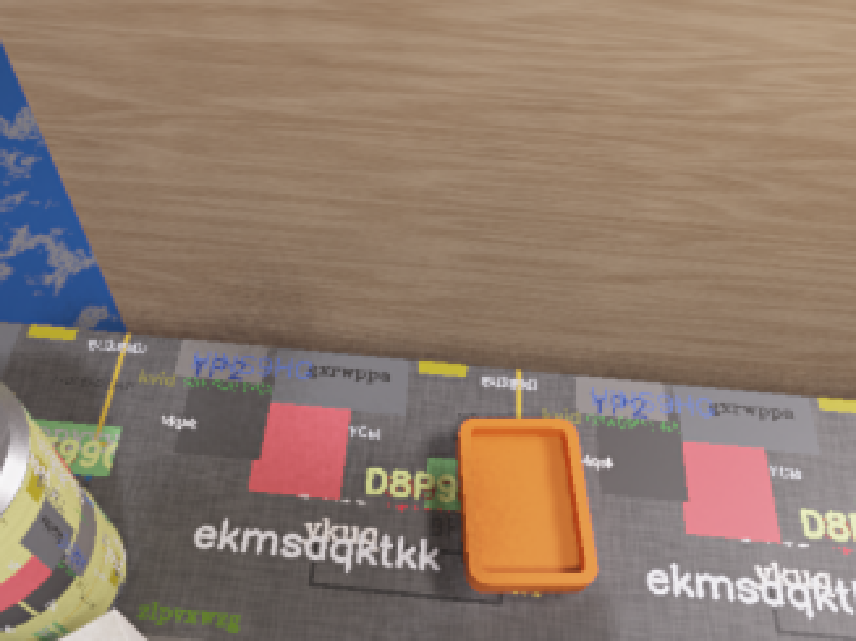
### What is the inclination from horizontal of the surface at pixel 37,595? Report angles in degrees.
90

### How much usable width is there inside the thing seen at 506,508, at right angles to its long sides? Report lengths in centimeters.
4.3

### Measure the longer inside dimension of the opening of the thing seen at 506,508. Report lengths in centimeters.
6.5

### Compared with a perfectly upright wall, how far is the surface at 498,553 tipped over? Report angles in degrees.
90

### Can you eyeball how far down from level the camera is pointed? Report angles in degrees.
55

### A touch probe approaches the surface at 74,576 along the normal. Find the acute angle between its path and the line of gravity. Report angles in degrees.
90

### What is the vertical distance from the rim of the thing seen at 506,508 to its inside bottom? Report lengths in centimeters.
0.8

